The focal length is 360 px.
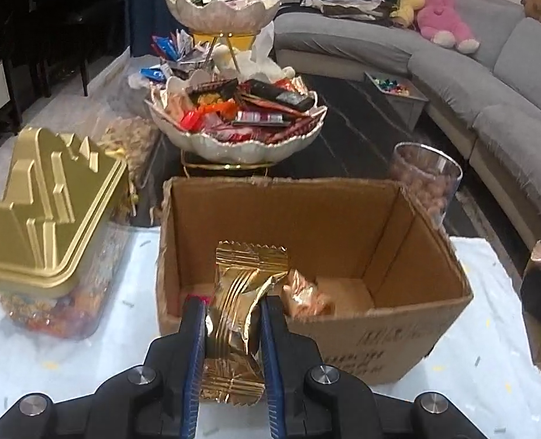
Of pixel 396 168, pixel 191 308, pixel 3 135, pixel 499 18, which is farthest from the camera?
pixel 499 18

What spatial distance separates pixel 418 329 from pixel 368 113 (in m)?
0.729

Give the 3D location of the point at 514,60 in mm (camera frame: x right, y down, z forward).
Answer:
(1401, -871, 1531)

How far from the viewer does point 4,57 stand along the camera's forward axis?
117.9 centimetres

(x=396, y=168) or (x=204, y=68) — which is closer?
(x=396, y=168)

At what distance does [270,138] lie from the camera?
517mm

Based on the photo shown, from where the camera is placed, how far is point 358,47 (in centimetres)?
170.3

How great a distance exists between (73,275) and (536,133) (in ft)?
4.351

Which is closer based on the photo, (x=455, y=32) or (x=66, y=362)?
(x=66, y=362)

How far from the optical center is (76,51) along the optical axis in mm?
1619

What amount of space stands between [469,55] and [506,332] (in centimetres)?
214.1

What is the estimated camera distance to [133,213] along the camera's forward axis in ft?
1.559

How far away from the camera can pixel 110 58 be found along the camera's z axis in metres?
2.209

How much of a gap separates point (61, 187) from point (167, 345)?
0.273 metres

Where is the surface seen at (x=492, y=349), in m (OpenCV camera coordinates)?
(0.287, 0.164, 0.375)

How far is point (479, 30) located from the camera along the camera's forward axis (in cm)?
181.0

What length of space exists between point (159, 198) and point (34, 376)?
31.9cm

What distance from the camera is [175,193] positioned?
1.020ft

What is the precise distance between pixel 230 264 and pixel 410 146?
409 mm

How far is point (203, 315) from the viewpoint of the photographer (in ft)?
0.359

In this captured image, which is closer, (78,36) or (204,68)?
(204,68)

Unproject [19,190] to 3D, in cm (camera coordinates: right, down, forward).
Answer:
(-22.5, -2.6, 26.6)

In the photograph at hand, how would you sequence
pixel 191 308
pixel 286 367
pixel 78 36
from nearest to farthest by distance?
1. pixel 286 367
2. pixel 191 308
3. pixel 78 36
